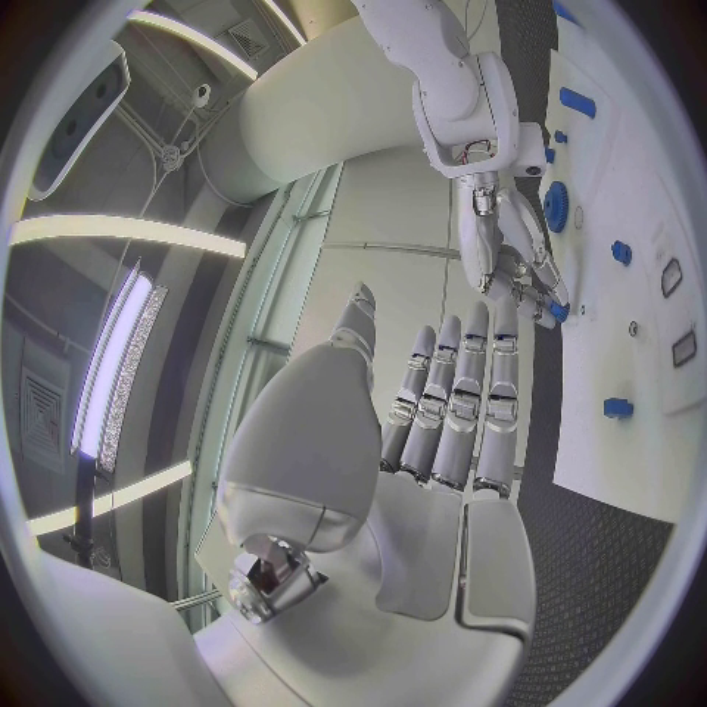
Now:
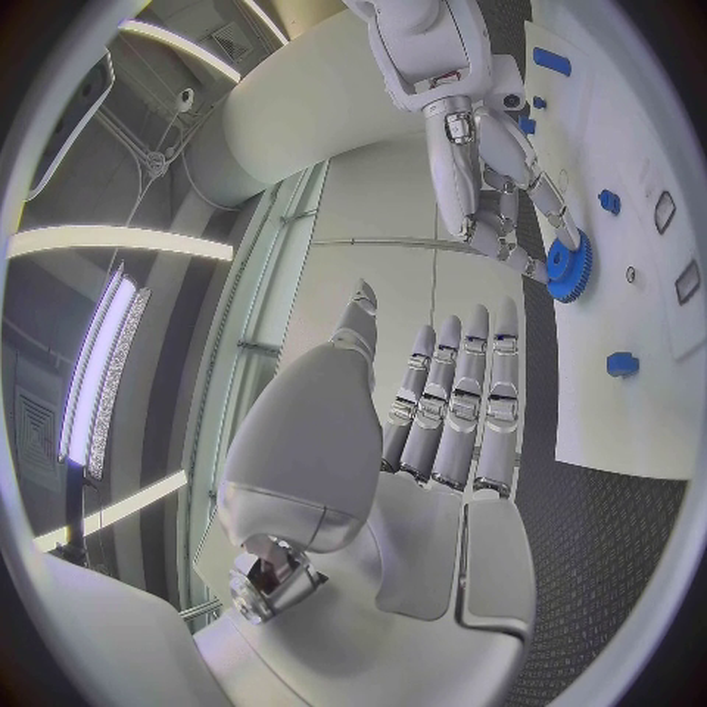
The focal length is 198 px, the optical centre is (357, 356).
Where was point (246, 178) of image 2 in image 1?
[261, 177]
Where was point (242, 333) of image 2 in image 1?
[251, 329]
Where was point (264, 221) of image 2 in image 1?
[277, 219]
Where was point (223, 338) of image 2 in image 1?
[232, 332]
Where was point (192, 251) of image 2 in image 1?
[204, 246]
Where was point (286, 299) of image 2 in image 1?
[296, 298]
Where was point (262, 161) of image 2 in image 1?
[277, 160]
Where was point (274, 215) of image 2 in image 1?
[287, 214]
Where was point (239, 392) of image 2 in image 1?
[246, 387]
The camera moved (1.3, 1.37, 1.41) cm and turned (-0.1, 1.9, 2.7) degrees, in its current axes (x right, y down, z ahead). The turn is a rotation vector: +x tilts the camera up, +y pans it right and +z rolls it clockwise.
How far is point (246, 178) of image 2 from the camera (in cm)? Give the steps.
Match in image 1: (261, 177)
Lens distortion: too large to triangulate
Depth ≈ 119.1 cm
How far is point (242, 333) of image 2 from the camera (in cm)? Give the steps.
Match in image 1: (251, 329)
Lens distortion: too large to triangulate
Depth ≈ 171.8 cm
